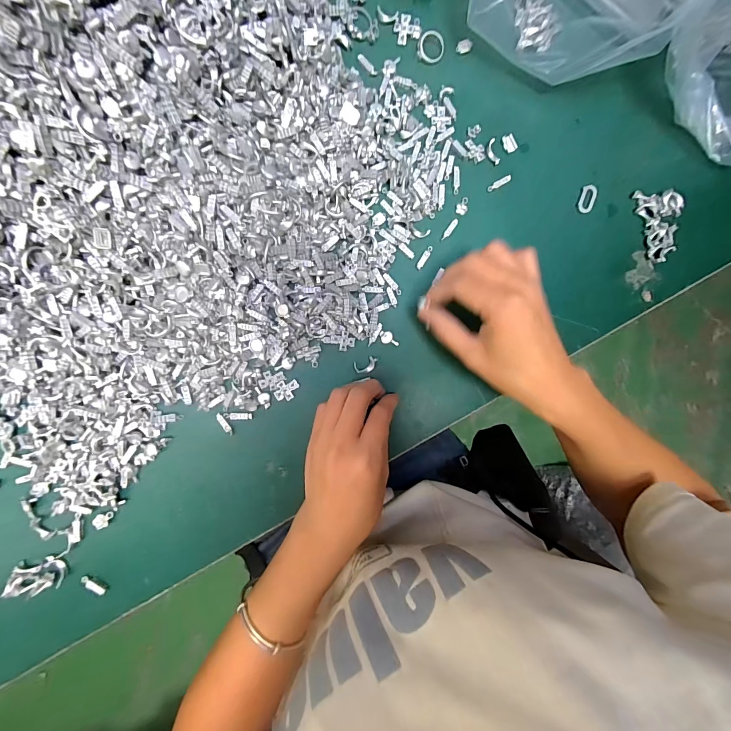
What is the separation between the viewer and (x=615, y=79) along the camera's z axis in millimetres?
311

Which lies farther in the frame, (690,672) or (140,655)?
(140,655)

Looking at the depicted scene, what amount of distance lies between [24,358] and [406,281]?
292 millimetres

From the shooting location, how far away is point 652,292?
0.323 m

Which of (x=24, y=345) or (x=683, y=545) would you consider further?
(x=24, y=345)

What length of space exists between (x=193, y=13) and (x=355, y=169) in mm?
132

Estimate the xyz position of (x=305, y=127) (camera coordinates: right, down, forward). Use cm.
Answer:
(-4.5, -17.9, 26.5)

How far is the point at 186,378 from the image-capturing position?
28.3 cm

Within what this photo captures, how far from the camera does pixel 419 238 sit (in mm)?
300

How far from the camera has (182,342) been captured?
270mm

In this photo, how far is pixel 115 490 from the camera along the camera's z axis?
0.280 metres

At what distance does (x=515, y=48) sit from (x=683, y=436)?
1.379m

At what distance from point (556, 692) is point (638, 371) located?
1.258 meters

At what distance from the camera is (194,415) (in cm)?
28.6

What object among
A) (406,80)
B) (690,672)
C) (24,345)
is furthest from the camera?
(406,80)

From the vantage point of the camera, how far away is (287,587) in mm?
265

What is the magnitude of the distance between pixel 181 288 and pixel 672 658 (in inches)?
13.40

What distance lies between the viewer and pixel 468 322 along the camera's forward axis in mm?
256

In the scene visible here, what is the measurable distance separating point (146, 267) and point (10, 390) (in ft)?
0.472

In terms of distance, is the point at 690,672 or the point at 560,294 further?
the point at 560,294

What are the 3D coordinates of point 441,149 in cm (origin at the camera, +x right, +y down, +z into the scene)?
(6.5, -18.3, 29.9)

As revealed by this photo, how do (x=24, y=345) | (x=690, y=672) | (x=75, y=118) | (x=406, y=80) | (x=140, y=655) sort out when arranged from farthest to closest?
(x=140, y=655) > (x=406, y=80) > (x=24, y=345) > (x=75, y=118) > (x=690, y=672)

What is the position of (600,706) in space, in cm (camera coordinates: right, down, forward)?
(10.2, 14.8, 15.3)
